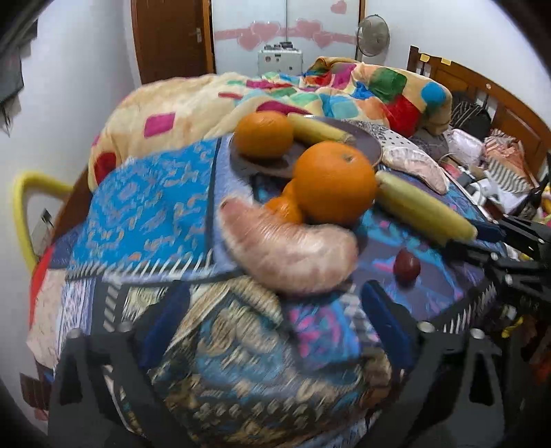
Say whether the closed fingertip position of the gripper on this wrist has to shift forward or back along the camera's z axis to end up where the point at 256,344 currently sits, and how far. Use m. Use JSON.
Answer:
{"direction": "back", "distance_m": 0.020}

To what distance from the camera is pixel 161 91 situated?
0.541 metres

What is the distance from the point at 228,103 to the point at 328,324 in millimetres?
568

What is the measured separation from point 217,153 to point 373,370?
0.293m

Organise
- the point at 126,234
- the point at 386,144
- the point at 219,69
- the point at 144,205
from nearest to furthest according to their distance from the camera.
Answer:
the point at 126,234, the point at 144,205, the point at 386,144, the point at 219,69

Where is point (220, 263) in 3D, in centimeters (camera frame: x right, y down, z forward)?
(-4.1, 3.1, 15.2)

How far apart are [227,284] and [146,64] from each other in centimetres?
283.2

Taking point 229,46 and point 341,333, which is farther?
point 229,46

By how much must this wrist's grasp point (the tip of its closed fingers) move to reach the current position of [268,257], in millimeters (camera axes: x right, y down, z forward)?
(-4, -13, -1)

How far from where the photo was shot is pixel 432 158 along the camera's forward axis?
60.9cm

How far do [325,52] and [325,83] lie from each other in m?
1.206

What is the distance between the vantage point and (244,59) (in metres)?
1.516

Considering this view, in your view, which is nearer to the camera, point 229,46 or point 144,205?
point 144,205

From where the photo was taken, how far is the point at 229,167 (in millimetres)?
245

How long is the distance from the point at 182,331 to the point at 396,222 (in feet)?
0.643

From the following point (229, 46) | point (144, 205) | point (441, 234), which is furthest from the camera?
point (229, 46)

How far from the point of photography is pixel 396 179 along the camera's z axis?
0.172 metres

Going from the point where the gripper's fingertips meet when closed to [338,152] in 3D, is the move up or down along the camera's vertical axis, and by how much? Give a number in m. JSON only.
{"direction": "up", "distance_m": 0.081}

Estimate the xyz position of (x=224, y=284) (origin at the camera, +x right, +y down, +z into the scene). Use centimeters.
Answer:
(-3.6, 4.4, 14.0)

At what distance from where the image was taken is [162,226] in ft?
0.597

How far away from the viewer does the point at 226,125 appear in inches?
17.27

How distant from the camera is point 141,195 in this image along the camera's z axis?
22.0cm

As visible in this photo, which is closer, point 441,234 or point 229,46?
point 441,234

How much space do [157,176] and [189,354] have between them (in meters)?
0.208

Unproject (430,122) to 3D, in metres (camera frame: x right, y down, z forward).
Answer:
(0.562, -0.362, 0.554)

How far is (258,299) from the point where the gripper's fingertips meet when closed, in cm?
2.0

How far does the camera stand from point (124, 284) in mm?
135
